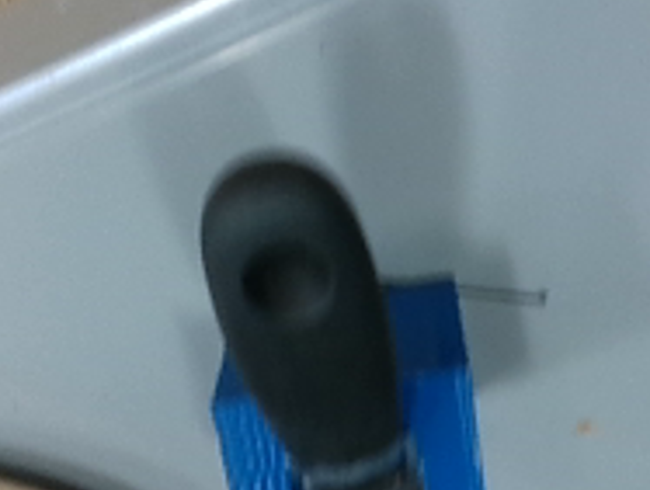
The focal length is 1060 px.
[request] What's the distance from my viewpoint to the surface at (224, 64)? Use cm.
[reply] It's 19.9 centimetres away.
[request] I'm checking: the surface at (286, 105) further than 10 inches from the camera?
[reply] No
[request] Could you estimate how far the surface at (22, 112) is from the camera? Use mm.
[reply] The depth is 206 millimetres.
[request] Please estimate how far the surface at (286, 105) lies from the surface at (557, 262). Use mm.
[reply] About 72 millimetres apart.
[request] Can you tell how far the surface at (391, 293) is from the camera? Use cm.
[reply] Roughly 23.1 centimetres.
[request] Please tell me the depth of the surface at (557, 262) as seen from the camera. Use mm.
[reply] Approximately 233 millimetres.
